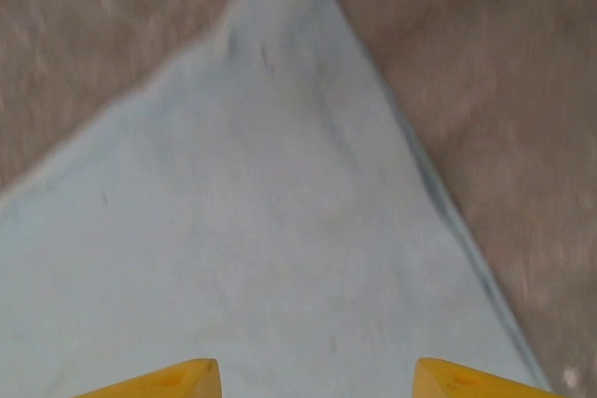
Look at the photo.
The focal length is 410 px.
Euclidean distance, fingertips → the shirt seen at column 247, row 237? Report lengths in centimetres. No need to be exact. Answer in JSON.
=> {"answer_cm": 10}
